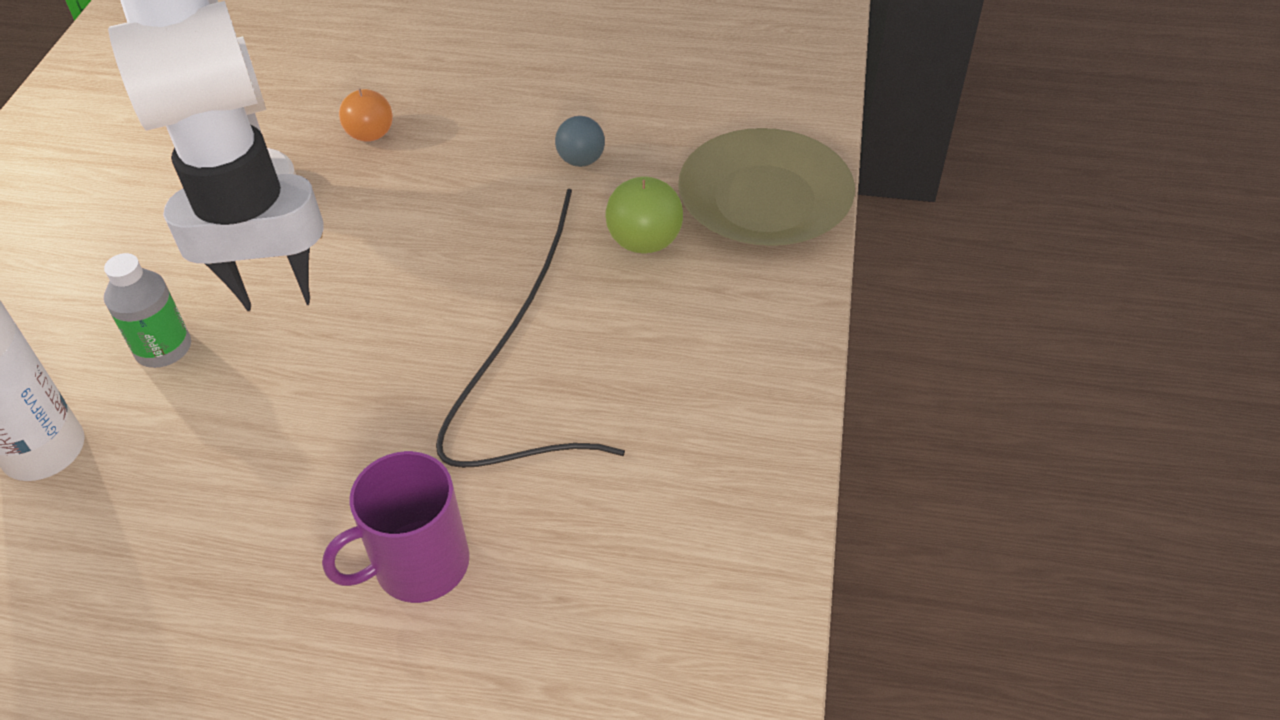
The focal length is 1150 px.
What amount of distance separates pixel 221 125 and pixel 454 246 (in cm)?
40.0

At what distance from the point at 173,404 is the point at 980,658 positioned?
1106 mm

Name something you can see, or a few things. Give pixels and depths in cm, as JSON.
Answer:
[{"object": "mug", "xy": [400, 508], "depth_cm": 98.5}, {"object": "bottle", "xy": [145, 312], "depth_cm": 107.7}]

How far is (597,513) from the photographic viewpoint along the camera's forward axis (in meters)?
1.016

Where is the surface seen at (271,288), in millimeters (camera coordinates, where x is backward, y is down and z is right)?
(-1199, -74, -384)

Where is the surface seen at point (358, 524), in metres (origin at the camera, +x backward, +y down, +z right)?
(-0.893, 0.128, -0.218)

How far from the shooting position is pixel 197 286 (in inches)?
47.34

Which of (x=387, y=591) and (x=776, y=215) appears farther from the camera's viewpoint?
(x=776, y=215)

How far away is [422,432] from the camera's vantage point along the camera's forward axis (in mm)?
1076

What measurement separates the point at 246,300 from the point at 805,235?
562 mm

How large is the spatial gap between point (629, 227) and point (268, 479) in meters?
0.427

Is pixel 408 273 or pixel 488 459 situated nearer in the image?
pixel 488 459

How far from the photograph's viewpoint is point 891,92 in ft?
6.619

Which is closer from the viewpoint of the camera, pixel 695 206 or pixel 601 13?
pixel 695 206

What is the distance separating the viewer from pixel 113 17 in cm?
152.4

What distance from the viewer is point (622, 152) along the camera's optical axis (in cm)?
133.1

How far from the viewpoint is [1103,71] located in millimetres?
2450

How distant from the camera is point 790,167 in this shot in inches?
51.25
